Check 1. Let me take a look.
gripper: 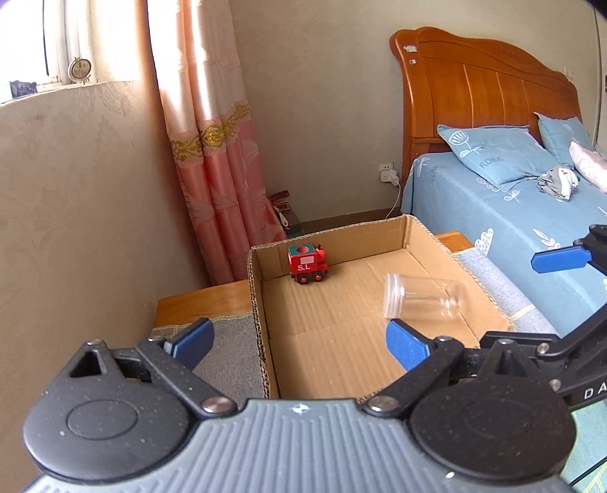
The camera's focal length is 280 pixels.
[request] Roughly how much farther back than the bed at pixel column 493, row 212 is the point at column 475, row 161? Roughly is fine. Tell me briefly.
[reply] Around 218 millimeters, I think.
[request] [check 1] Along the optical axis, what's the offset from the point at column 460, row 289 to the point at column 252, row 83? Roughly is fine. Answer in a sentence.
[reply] My estimate is 721 millimeters.
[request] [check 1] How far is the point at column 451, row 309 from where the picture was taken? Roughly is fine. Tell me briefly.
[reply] 324 millimeters from the camera.
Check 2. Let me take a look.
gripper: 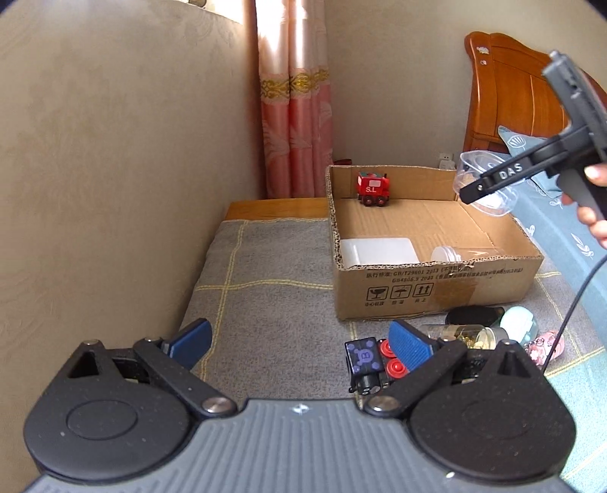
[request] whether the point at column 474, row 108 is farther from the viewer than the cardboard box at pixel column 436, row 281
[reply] yes
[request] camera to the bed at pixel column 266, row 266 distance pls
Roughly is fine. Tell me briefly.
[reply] Maybe 354 millimeters.
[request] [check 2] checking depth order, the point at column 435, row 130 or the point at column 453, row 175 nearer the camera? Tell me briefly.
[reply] Should be the point at column 453, row 175.
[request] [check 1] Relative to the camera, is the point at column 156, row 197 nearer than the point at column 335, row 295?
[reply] no
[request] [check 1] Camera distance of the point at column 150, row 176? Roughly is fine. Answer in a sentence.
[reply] The camera is 483 millimeters from the point at column 150, row 176.
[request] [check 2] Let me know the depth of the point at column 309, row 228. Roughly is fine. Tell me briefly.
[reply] Roughly 413 millimeters from the viewpoint.
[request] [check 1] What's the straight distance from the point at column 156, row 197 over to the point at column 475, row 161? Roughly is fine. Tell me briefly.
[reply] Estimated: 1128 millimeters.
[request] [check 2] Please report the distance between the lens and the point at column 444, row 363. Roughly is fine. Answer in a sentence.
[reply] That's 76 millimeters.
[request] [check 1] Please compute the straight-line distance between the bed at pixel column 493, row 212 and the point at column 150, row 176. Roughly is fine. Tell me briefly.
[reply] Best guess: 933 millimeters.
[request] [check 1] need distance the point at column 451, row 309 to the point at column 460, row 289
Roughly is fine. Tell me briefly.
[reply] Close to 30 millimeters.
